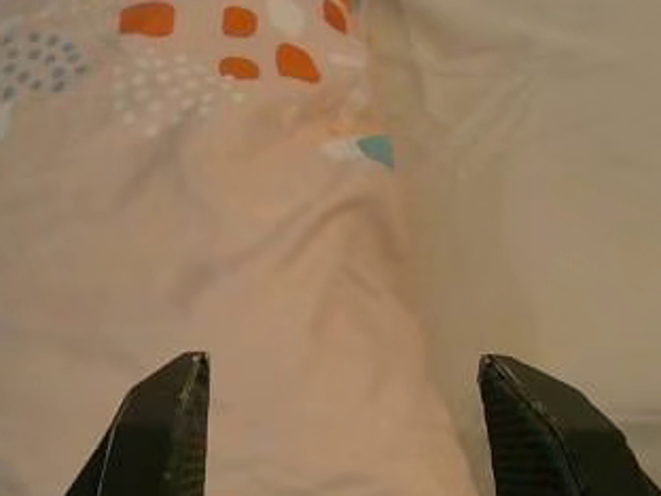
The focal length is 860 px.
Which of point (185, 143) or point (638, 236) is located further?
point (638, 236)

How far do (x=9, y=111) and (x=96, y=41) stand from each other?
0.194 ft

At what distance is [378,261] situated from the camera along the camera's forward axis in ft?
1.29

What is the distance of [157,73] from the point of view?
422 millimetres

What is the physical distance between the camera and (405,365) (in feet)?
1.24

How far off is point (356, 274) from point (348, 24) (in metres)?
0.21

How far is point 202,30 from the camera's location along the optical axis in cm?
44.9

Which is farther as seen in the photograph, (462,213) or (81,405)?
(462,213)

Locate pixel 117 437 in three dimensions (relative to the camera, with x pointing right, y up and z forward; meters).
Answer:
(-0.022, -0.020, 0.088)

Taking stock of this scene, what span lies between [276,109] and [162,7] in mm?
95

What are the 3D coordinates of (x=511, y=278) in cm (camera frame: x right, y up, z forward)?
(9.7, -1.7, 47.2)

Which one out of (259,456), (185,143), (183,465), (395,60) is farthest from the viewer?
(395,60)

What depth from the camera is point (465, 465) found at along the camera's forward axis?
37.7 cm

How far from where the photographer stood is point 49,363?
13.47 inches

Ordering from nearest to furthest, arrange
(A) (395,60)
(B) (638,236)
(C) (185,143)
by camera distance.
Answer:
(C) (185,143)
(B) (638,236)
(A) (395,60)

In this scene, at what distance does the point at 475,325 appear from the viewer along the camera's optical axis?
454mm

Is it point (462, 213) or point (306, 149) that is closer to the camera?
point (306, 149)

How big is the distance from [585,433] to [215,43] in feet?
1.26

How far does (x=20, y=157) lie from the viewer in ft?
1.31

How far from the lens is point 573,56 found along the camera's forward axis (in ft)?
1.84

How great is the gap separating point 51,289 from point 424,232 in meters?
0.22

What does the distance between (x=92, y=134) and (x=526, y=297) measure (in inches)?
9.31

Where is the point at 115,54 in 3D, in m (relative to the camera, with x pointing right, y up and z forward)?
(-0.108, 0.097, 0.435)
